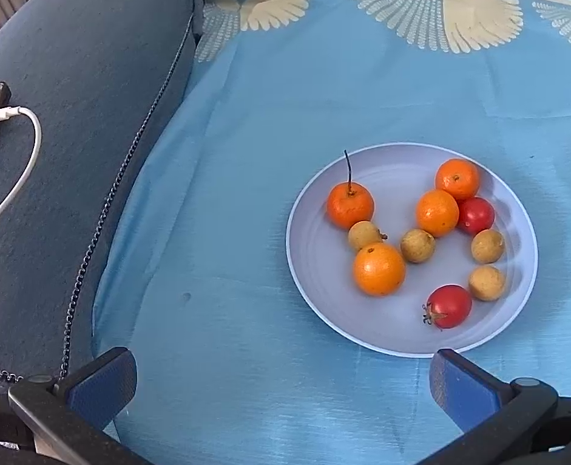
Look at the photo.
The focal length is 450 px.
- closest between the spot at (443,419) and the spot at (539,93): The spot at (443,419).
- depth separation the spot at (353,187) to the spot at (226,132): 9.7cm.
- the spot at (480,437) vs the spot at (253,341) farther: The spot at (253,341).
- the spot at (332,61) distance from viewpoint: 47.8cm.
